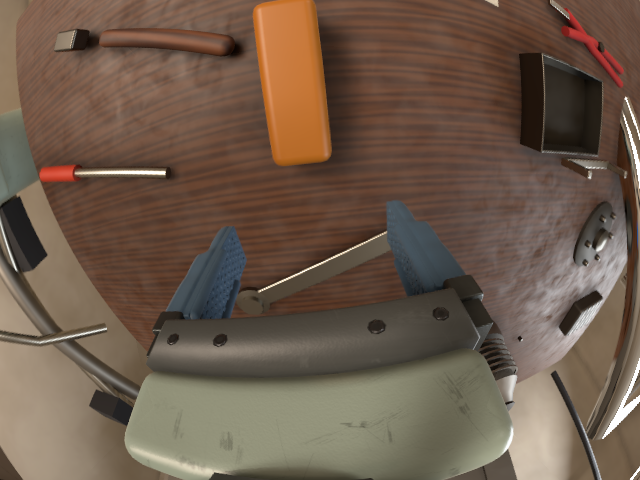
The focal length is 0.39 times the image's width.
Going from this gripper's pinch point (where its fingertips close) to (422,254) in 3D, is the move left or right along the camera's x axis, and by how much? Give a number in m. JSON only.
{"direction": "right", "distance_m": 0.048}

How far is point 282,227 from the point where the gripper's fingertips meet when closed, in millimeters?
163

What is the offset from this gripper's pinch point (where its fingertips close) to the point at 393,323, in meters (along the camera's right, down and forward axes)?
(0.024, 0.026, -0.094)

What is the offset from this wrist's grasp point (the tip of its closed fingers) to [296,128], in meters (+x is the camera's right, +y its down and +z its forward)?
(-0.015, -0.091, 0.043)

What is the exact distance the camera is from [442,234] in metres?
0.321

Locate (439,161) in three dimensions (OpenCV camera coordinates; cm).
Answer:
(14.5, -9.6, 26.6)

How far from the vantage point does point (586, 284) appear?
43.0 centimetres

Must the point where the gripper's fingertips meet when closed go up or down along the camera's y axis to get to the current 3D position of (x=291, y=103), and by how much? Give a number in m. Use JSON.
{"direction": "up", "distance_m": 0.110}

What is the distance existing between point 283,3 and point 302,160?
0.147m

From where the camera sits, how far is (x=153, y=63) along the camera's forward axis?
0.188 meters

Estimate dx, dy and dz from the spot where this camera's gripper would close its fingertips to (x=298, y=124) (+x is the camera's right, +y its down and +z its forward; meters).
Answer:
(-0.013, -0.094, 0.041)

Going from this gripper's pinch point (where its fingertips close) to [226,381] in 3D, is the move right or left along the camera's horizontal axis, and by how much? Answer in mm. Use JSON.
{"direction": "left", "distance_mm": 18}

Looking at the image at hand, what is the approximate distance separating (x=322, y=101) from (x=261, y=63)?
0.207ft

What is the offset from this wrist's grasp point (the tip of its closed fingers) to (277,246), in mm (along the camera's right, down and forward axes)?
(-51, 13, 172)

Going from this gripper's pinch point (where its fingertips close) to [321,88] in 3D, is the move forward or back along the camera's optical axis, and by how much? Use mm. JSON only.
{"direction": "forward", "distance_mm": 27}

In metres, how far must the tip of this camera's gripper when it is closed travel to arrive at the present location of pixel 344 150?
0.146

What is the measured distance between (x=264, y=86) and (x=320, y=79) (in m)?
0.048

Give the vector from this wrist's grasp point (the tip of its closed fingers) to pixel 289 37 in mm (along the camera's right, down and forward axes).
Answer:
(-20, -161, -1)

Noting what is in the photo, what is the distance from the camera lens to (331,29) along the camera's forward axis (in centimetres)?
18.8

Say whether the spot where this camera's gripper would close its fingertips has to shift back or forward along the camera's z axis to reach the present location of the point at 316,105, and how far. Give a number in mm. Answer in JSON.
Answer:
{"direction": "forward", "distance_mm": 33}
